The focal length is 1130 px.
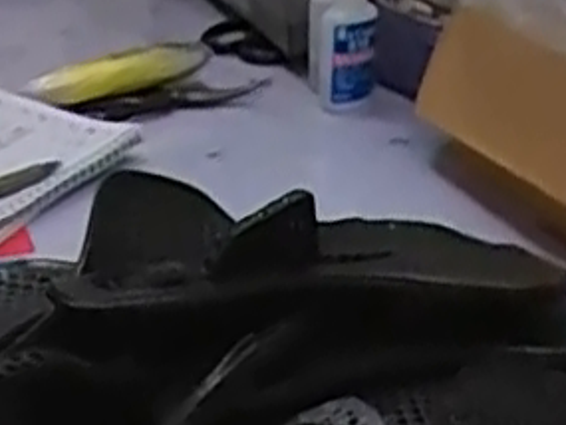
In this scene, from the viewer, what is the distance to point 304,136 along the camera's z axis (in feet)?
2.644

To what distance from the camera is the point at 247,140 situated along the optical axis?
2.553ft

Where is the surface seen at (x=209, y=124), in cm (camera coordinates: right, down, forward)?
(-5.3, -6.3, 82.2)

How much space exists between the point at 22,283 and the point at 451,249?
27.4 cm

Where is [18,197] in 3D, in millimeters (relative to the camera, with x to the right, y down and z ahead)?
(-162, -10, 687)

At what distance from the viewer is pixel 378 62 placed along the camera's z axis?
2.724ft

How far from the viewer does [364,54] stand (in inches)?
32.21

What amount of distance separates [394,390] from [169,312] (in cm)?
9.4

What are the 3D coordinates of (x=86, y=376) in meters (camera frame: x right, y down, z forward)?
(-0.073, 0.061, 0.414)

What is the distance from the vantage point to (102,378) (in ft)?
1.377

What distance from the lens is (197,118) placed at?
0.831m

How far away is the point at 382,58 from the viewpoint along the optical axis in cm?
83.1

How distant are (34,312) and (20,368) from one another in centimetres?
6.3

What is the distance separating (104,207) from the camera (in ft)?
1.609

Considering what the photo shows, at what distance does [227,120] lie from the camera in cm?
81.9
